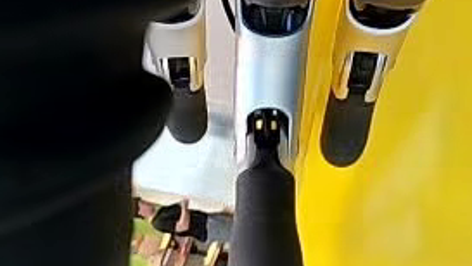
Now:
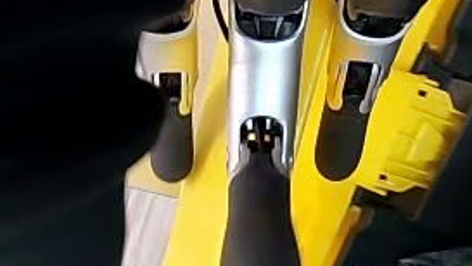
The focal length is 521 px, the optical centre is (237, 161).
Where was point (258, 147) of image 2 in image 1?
moved
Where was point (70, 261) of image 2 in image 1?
on the gripper
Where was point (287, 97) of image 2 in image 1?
moved
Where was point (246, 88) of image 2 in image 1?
moved
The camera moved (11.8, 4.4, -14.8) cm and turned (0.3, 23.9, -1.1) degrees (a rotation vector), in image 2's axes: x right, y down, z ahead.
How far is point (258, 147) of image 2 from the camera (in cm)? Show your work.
Same point in image 1: it moved, so can't triangulate
Depth by eye ≈ 14.2 cm
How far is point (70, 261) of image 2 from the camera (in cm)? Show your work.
Same point in image 1: it moves with the camera, so can't triangulate
Depth by eye ≈ 6.2 cm
